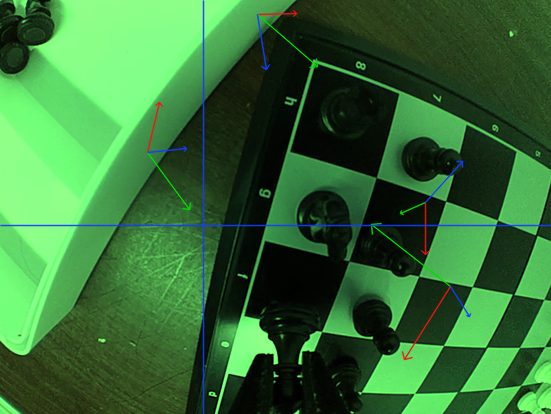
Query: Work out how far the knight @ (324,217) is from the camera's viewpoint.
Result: 3.5in
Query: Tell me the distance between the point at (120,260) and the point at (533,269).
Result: 7.9in
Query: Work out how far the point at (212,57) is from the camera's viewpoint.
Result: 3.2in
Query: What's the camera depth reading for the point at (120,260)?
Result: 4.8in
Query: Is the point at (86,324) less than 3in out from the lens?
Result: Nope
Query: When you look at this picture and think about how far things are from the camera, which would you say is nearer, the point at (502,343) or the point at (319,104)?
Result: The point at (319,104)
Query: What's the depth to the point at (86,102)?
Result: 4.1in
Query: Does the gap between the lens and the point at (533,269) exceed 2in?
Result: Yep
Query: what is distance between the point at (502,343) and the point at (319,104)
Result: 6.1in
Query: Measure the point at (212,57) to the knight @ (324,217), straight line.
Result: 2.3in
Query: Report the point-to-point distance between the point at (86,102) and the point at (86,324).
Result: 4.3in
